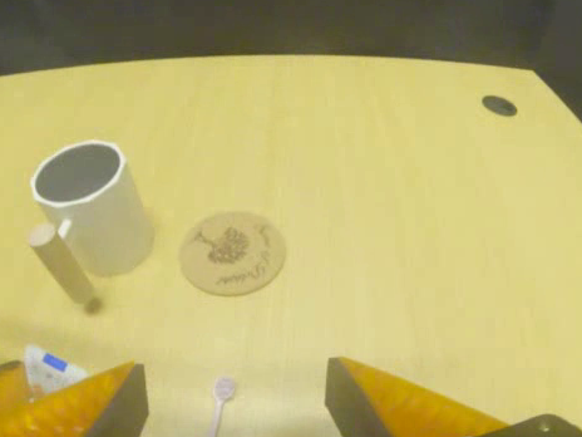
(1) Between the cup located at x=93, y=205 and the point at x=450, y=309, how much farther out is the latter? Report lengths in cm. Reply in plain English.
Solution: Roughly 3.9 cm.
(2) Say how much deeper the point at x=290, y=156 sits than the point at x=457, y=234. Report lengths in cm. Reply in plain English.
Solution: The point at x=290, y=156 is farther by 8.7 cm.
(3) closer to camera: the point at x=447, y=50 or the point at x=479, y=350? Reply in plain English.
Solution: It looks like the point at x=479, y=350 is nearer.
(4) Distance of the point at x=449, y=276 from the lens? Report lengths in cm. Reply in plain English.
Solution: Depth: 32.0 cm.
(5) Compute the depth of the point at x=9, y=337 in camera coordinates. Report lengths in cm. Reply in plain English.
Solution: About 26.5 cm from the camera.
(6) how far the cup located at x=93, y=205 from the point at x=450, y=309
Report lengths in cm. Reply in plain English.
Solution: Looks like 28.5 cm.
